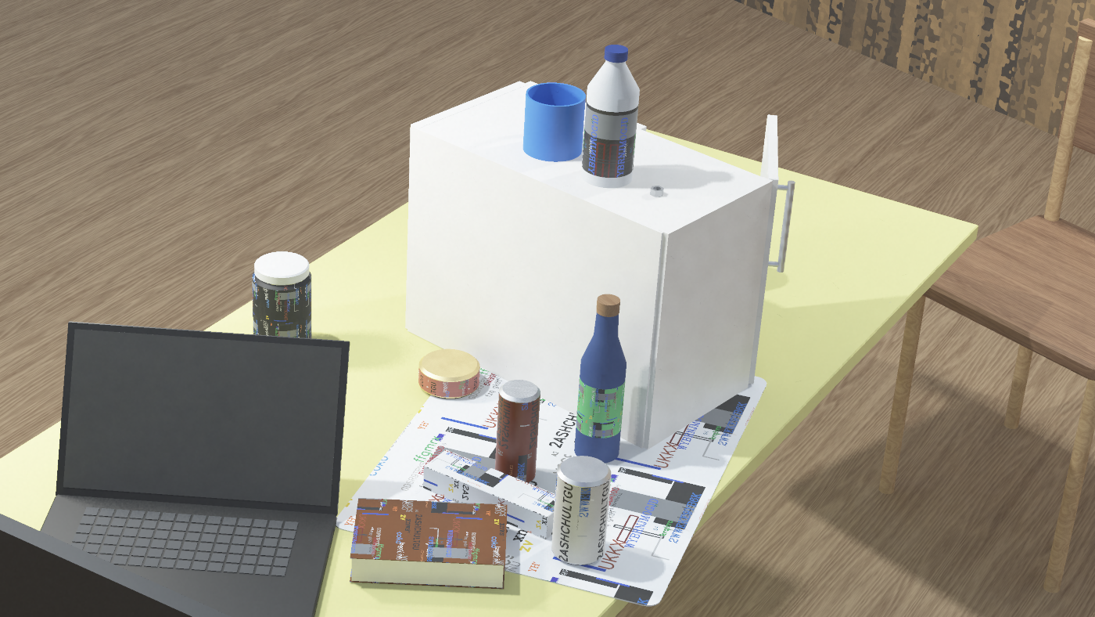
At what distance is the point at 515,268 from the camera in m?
2.804

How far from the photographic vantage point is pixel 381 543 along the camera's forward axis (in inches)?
97.56

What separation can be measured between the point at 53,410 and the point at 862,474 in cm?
154.7

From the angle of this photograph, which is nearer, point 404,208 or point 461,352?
point 461,352

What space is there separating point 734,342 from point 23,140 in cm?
267.2

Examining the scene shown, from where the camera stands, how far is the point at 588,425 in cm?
269.7

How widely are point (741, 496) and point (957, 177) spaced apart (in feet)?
5.205

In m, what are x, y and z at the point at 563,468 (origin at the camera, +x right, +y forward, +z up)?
(0.019, 2.487, -0.193)

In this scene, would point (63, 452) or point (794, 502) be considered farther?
point (794, 502)

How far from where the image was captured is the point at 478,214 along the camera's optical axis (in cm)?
281.6

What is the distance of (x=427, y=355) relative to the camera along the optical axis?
287.4cm

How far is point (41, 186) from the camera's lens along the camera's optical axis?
477.2cm

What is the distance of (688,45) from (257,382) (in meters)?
3.383

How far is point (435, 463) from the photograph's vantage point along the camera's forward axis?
2.639m

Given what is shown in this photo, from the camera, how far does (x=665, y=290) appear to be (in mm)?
2646

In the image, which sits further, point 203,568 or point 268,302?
point 268,302

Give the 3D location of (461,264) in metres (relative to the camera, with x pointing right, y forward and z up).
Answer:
(-0.119, 2.873, 0.062)
